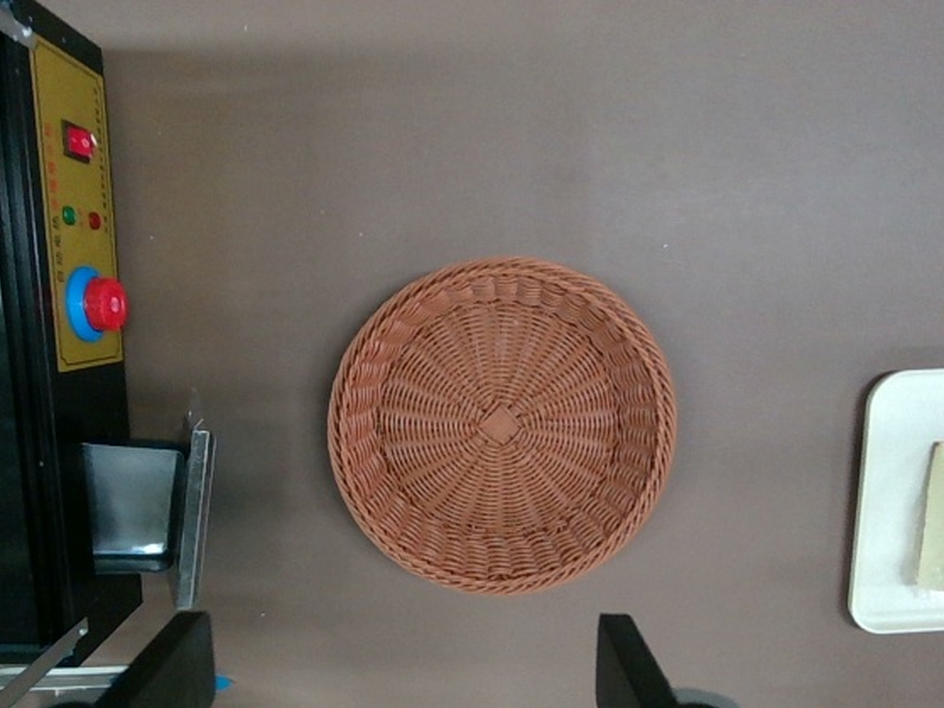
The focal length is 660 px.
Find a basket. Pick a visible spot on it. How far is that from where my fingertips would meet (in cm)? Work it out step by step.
Where the fingertips would meet: at (410, 624), depth ≈ 16.3 cm
Basket: at (500, 423), depth ≈ 59.2 cm
Forward = object depth − fingertip depth = 59.2 − 16.3 = 42.9 cm
Right of the fingertips ≈ 5.0 cm
Down from the fingertips ≈ -4.4 cm
Total distance = √(forward² + right² + down²) = √(42.9² + 5.0² + (-4.4)²) = 43.4 cm
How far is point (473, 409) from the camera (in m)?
0.59
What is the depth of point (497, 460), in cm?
60.1
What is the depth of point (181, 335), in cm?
58.9
